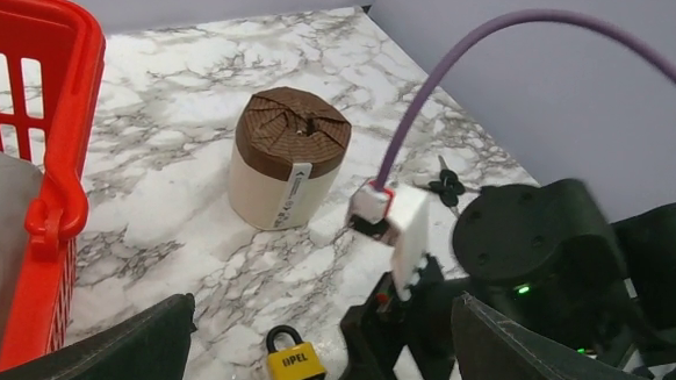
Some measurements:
[request] If the hand sits mid-frame, which side of it, right or left, has less room to spare because of the red basket at x=16, y=23?
[reply] left
[request] Someone facing the camera is told to glance toward the red basket at x=16, y=23. With 12 o'clock straight ahead, should they glance nearer 3 o'clock or 9 o'clock?
[reply] 3 o'clock
